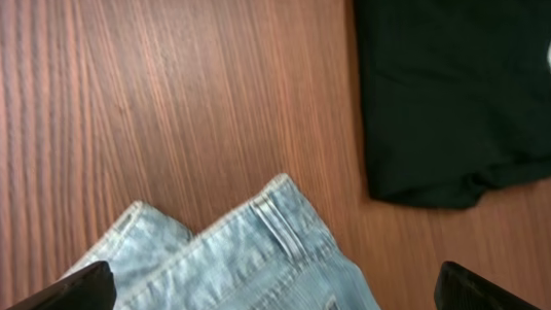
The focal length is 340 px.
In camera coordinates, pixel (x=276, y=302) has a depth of 21.5cm.
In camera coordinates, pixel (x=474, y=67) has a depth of 29.8cm.
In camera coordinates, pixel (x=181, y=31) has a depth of 23.7cm.
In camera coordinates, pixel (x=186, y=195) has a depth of 23.0cm.
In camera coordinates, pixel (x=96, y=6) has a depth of 21.8cm.
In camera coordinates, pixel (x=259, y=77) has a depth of 25.7cm.
